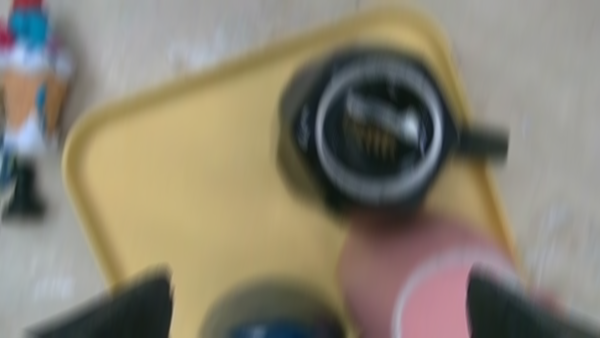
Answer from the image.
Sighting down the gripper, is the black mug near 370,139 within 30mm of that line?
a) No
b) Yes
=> b
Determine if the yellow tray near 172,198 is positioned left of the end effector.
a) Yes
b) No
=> a
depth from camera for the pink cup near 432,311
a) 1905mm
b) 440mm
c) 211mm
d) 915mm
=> c
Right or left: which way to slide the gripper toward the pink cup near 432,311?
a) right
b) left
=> a
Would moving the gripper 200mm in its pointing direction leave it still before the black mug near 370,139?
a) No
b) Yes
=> a
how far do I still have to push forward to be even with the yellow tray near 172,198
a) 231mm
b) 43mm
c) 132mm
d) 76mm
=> c
